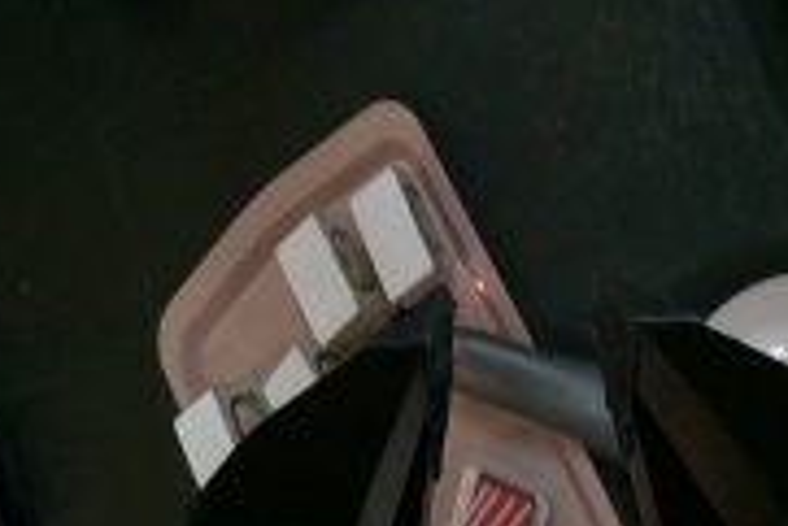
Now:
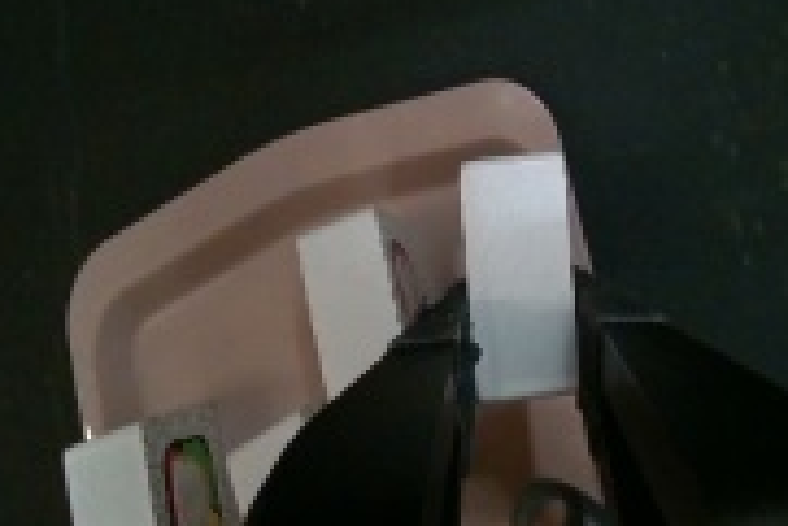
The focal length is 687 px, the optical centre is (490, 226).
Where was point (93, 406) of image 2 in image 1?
[184, 395]
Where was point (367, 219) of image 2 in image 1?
[312, 222]
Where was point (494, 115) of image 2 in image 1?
[380, 125]
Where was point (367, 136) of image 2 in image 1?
[309, 170]
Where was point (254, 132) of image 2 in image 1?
[243, 196]
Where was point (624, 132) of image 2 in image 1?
[466, 100]
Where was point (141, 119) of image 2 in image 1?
[173, 217]
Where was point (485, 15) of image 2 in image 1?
[365, 63]
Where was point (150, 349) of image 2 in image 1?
[211, 356]
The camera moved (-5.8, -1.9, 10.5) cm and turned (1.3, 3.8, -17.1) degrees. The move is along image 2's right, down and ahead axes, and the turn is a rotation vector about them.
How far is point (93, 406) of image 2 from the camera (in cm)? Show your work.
Match in image 1: (184, 395)
Lens distortion: small, but non-square pixels can throw off triangulation
Depth by eye ≈ 19.7 cm
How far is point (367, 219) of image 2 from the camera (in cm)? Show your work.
Match in image 1: (312, 222)
Lens distortion: small
Without the rotation = (312, 222) rotated by (-1.3, -3.8, 17.1) degrees = (270, 177)
Parallax in x = 270 − 367 = -97 px
Pixels from centre = 270 − 490 = -220 px
Depth = (focal length × move right − pixels from centre × move ahead) ÷ parallax = (687 × (-5.8) − (-220) × 10.5) ÷ (-97) = (-3984.6 − (-2310)) ÷ (-97) = -1674.6 ÷ (-97) = 17.3 cm
